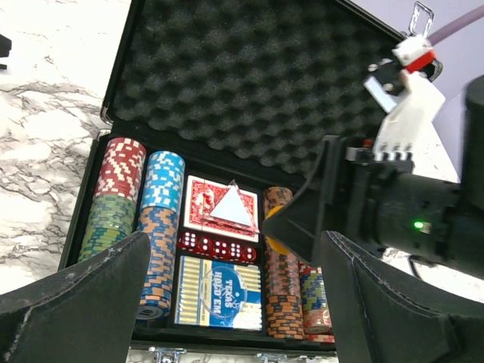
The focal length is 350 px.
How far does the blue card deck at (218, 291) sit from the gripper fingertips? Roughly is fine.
8in
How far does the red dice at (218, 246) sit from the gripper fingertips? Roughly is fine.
9in
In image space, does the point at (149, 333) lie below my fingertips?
yes
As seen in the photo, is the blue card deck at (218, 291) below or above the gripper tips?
below
